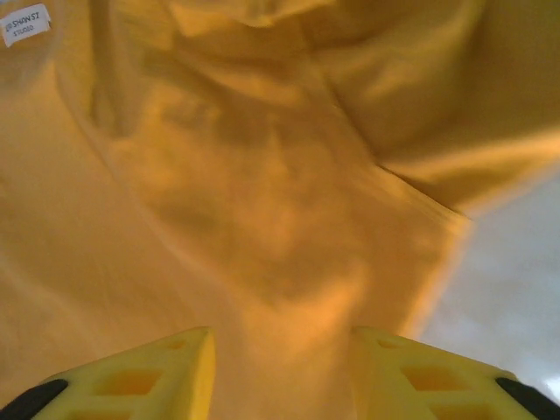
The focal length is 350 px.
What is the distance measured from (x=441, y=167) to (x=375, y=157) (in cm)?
2.8

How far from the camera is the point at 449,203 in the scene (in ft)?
0.492

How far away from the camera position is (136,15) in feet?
0.585

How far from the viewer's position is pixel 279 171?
6.65 inches

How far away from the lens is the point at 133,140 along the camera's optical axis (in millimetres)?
176

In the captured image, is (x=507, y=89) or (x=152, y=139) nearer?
(x=507, y=89)

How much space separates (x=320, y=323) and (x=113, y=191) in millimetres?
146

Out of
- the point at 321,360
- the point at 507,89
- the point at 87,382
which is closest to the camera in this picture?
the point at 87,382

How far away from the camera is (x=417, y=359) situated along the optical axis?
71 millimetres

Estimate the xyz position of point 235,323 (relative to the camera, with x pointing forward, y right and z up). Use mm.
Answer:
(180, -23, -57)

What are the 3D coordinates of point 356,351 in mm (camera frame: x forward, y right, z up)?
(87, 19, -35)

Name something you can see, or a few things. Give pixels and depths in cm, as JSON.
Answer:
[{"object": "white neck label", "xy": [25, 23], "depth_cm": 22.4}, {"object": "rumpled sleeve", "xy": [437, 87], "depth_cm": 14.7}]

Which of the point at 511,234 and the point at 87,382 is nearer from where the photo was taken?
the point at 87,382

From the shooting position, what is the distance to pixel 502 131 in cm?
13.7

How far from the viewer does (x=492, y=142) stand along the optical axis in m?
0.139

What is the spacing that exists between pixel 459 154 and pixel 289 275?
9.3cm

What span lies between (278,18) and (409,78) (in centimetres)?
6.7

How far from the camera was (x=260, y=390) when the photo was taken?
17.7 cm
